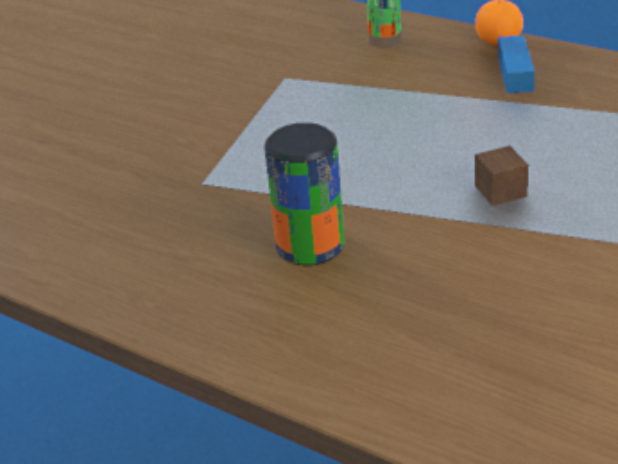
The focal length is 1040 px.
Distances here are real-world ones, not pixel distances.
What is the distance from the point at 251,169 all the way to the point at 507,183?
0.28 meters

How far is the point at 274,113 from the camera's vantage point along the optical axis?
1.22m

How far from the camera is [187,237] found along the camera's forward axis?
3.385 feet

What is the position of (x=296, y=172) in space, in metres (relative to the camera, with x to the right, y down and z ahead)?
(-0.011, -0.052, 0.914)

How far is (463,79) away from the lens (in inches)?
49.30

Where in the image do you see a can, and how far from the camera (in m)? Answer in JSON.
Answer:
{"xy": [305, 192], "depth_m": 0.926}

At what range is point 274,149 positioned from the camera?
91.9 cm

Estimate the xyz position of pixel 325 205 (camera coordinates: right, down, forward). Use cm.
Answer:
(1.5, -2.5, 94.0)

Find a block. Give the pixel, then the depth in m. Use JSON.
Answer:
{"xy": [500, 176], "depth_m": 1.014}

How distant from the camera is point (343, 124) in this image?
1185mm

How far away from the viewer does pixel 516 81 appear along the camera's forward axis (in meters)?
1.21

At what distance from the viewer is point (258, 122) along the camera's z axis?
1203 mm

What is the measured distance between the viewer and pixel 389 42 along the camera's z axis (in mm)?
1334
